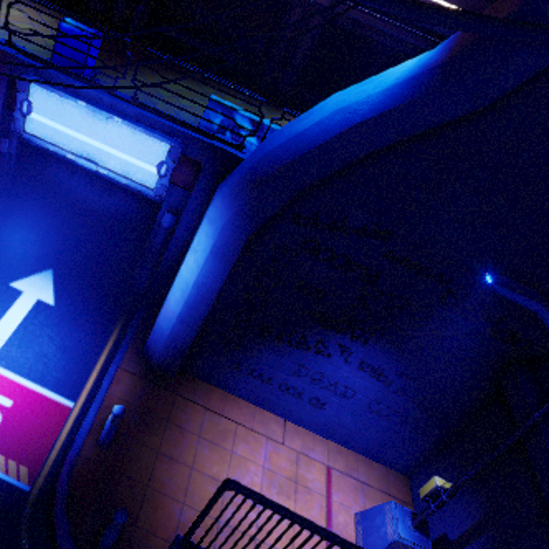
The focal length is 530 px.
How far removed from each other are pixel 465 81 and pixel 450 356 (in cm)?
543

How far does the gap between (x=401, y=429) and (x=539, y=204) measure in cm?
563

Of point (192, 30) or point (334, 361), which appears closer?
point (334, 361)

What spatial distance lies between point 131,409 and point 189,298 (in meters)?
2.53

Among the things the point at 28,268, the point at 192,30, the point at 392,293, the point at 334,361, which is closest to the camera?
the point at 392,293

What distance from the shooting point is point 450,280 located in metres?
10.2

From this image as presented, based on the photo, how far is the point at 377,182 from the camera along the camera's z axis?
362 inches

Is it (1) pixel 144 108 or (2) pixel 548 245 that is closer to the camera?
(2) pixel 548 245

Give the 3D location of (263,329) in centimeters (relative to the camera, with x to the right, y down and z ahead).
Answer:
(-30, 105, 1133)

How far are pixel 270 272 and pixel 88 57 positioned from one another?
20.2 ft

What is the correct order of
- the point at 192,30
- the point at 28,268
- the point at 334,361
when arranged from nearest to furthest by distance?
the point at 334,361 < the point at 28,268 < the point at 192,30

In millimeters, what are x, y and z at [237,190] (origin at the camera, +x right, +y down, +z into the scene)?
(-689, -1518, 9369)

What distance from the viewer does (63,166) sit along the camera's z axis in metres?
12.3

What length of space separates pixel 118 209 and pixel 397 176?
705 cm

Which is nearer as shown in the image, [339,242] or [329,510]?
[339,242]

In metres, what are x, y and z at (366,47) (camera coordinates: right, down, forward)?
(2.69, -6.76, 15.39)

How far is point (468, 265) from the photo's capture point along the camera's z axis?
999 cm

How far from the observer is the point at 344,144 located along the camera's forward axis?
8.50 meters

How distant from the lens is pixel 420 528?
11059mm

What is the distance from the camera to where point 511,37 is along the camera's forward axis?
481cm

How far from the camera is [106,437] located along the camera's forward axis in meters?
9.85

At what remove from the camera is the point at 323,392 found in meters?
12.1

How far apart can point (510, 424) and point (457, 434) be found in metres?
1.51
